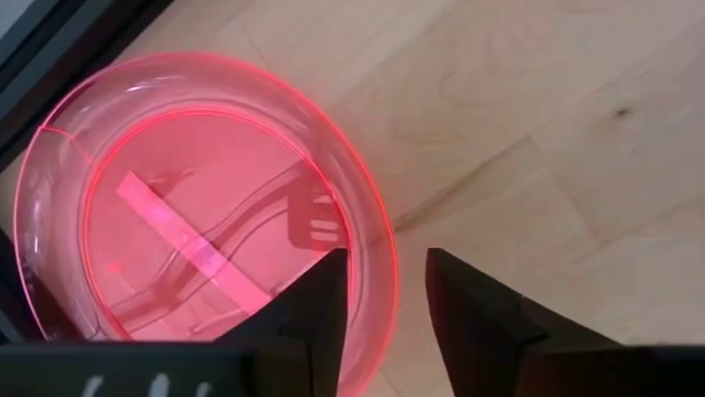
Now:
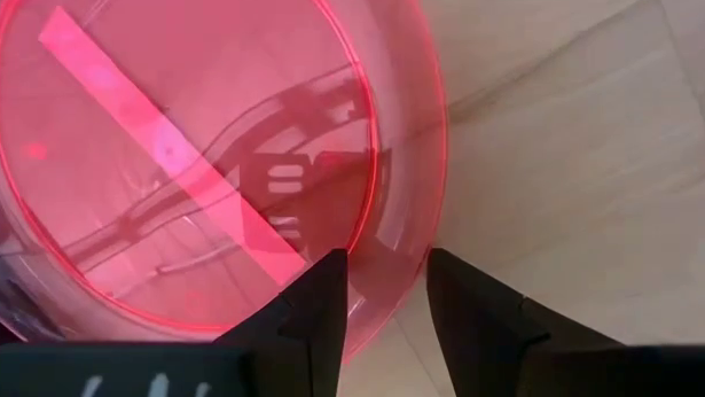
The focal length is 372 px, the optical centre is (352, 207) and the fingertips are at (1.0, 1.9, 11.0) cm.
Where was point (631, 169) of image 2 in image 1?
[535, 252]
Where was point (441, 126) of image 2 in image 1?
[389, 237]
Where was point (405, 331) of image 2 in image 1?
[389, 379]
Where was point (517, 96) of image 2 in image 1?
[446, 208]
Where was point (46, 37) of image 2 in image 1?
[121, 191]
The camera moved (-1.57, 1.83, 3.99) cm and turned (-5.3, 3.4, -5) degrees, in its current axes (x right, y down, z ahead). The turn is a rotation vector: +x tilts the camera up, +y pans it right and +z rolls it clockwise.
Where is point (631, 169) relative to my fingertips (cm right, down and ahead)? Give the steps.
Same point in image 1: (535, 252)
Lens distortion: small
Without the rotation = (535, 252) rotated by (5.3, -3.4, 5) degrees = (504, 231)
Shift in x = 504 - 631 = -127 px
Pixels from centre = 504 - 352 = 152 px
Depth = (focal length * move right - pixels from centre * move ahead) / shift = (372 * (-1.57) - 152 * 3.99) / (-127) = (-584.04 - 606.48) / (-127) = -1190.52 / (-127) = 9.4 cm
Right of the camera = (x - centre x) * depth / focal length = (631 - 352) * 9.4 / 372 = 7.0 cm
Down from the camera = (y - centre y) * depth / focal length = (169 - 207) * 9.4 / 372 = -1.0 cm
Offset = (right, down, depth) - fingertips = (7.0, -1.0, 9.4) - (1.0, 1.9, 11.0) = (6.0, -2.9, -1.6) cm
Would the fingertips close on that exact spot? no
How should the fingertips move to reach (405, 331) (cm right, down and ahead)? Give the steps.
Same point in image 1: (389, 379)
Lens distortion: small
Without the rotation = (389, 379) rotated by (5.3, -3.4, 5) degrees = (353, 340)
Shift in x = 353 - 405 = -52 px
Pixels from centre = 353 - 352 = 1 px
Depth = (focal length * move right - pixels from centre * move ahead) / shift = (372 * (-1.57) - 1 * 3.99) / (-52) = (-584.04 - 3.99) / (-52) = -588.03 / (-52) = 11.3 cm
Right of the camera = (x - centre x) * depth / focal length = (405 - 352) * 11.3 / 372 = 1.6 cm
Down from the camera = (y - centre y) * depth / focal length = (331 - 207) * 11.3 / 372 = 3.8 cm
Offset = (right, down, depth) - fingertips = (1.6, 3.8, 11.3) - (1.0, 1.9, 11.0) = (0.6, 1.9, 0.3) cm
Would the fingertips close on that exact spot? no
